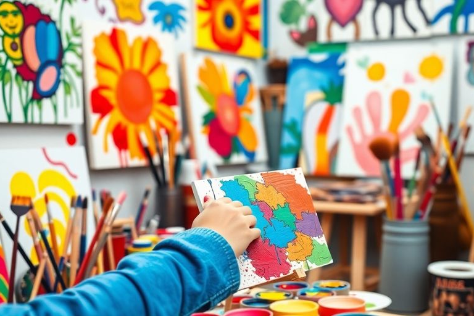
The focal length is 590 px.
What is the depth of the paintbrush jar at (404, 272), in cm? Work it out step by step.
Opposite edges: (405, 220), (402, 312)
Physical size across the line of sight ≈ 32.2 cm
Size in pixels = √((405 - 402)² + (312 - 220)²) = 92 px
Distance = focal length × physical size / size in pixels = 590 × 32.2 / 92 = 206.5 cm
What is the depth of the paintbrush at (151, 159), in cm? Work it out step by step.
Opposite edges: (138, 136), (160, 187)
Physical size across the line of sight ≈ 19.4 cm
Size in pixels = √((160 - 138)² + (187 - 136)²) = 56 px
Distance = focal length × physical size / size in pixels = 590 × 19.4 / 56 = 204.4 cm
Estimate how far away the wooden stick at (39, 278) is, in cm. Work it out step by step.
Opposite edges: (44, 257), (32, 299)
Physical size across the line of sight ≈ 9.1 cm
Size in pixels = √((44 - 32)² + (299 - 257)²) = 44 px
Distance = focal length × physical size / size in pixels = 590 × 9.1 / 44 = 122.0 cm
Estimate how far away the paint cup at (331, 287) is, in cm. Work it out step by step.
Opposite edges: (311, 285), (350, 285)
Physical size across the line of sight ≈ 7.7 cm
Size in pixels = 350 - 311 = 39 px
Distance = focal length × physical size / size in pixels = 590 × 7.7 / 39 = 116.5 cm
